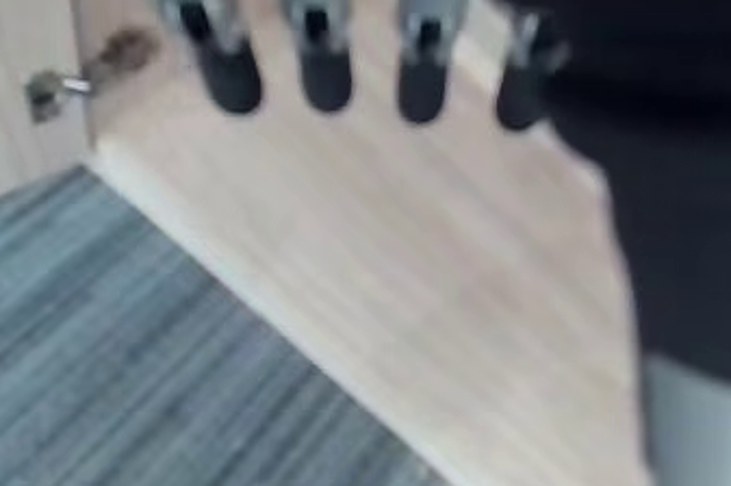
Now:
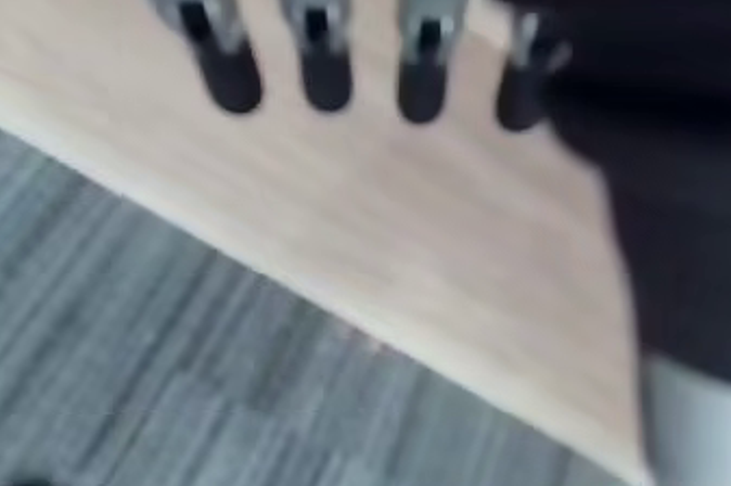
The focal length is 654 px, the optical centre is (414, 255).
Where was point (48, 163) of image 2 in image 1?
[189, 262]
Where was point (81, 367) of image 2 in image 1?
[171, 460]
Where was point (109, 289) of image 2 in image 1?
[213, 388]
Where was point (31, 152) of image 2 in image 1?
[177, 251]
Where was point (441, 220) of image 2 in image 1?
[538, 377]
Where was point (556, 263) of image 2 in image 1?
hidden
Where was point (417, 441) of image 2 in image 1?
out of view
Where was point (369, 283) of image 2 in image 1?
[456, 431]
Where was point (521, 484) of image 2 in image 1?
out of view
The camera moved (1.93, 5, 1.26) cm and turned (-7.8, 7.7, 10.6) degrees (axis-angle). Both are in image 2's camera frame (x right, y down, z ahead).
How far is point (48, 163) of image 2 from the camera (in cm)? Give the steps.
Same point in image 1: (189, 262)
Lens distortion: small
Without the rotation = (189, 262) rotated by (7.8, -7.7, -10.6) degrees = (82, 223)
Shift in y = 223 - 163 = 60 px
Pixels from centre = 223 - 255 = -32 px
Depth = (focal length · move down - pixels from centre · move ahead) / shift = (654 · 5 - (-32) · 1.26) / 60 = (3270 - (-40.32)) / 60 = 3310.32 / 60 = 55.2 cm
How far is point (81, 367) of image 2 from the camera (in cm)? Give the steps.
Same point in image 1: (171, 460)
Lens distortion: small
Without the rotation = (171, 460) rotated by (7.8, -7.7, -10.6) degrees = (113, 424)
Shift in y = 424 - 367 = 57 px
Pixels from centre = 424 - 255 = 169 px
Depth = (focal length · move down - pixels from centre · move ahead) / shift = (654 · 5 - 169 · 1.26) / 57 = (3270 - 212.94) / 57 = 3057.06 / 57 = 53.6 cm
